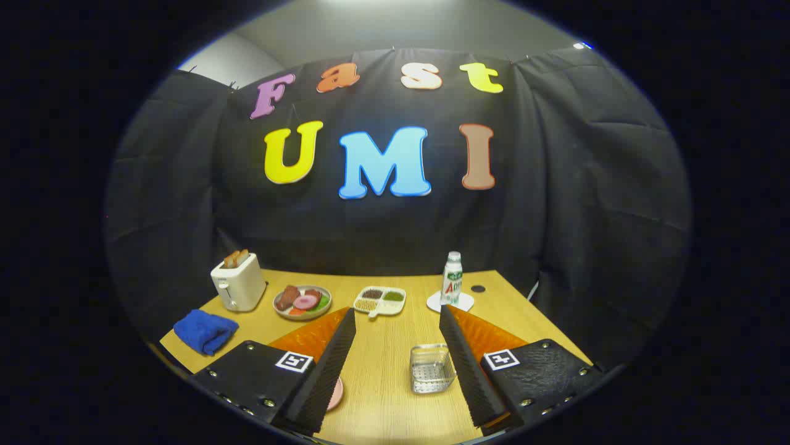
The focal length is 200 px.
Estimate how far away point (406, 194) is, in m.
0.72
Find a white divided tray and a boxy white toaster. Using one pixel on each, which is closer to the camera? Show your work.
White divided tray: pixel (387, 308), depth ≈ 55.9 cm
Boxy white toaster: pixel (239, 283), depth ≈ 44.1 cm
Depths: 44.1 < 55.9
Closer to the camera: boxy white toaster
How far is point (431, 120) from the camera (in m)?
0.65
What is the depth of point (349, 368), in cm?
31.9
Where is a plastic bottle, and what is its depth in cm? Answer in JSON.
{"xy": [451, 279], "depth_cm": 53.5}
